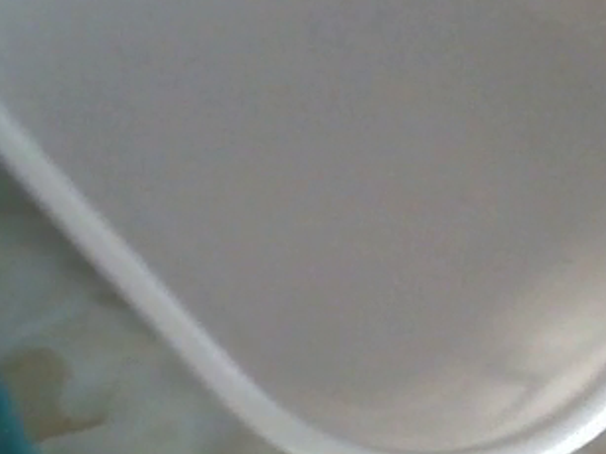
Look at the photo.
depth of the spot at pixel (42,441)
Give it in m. About 0.186 m from the camera.
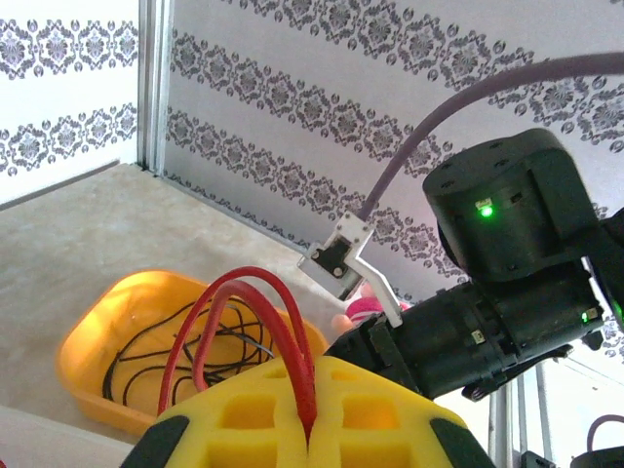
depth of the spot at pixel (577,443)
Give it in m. About 0.483 m from the camera.
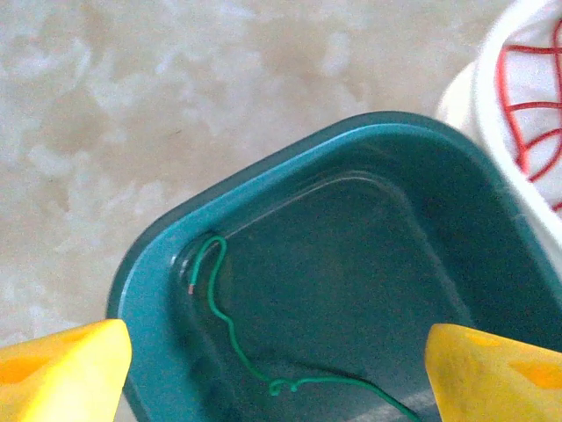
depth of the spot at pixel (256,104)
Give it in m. About 0.196 m from the camera.
